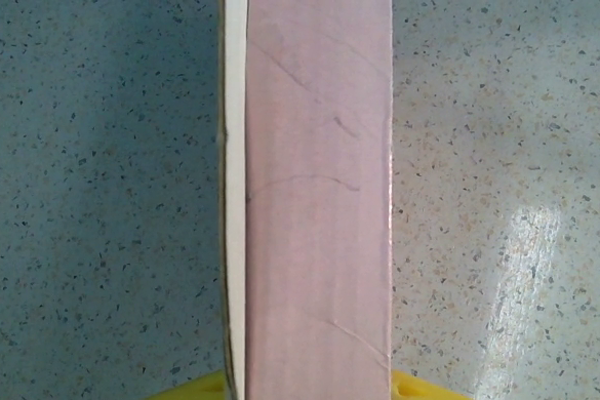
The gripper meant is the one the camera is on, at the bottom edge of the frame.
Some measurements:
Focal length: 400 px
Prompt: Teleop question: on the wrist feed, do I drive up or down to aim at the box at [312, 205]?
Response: up

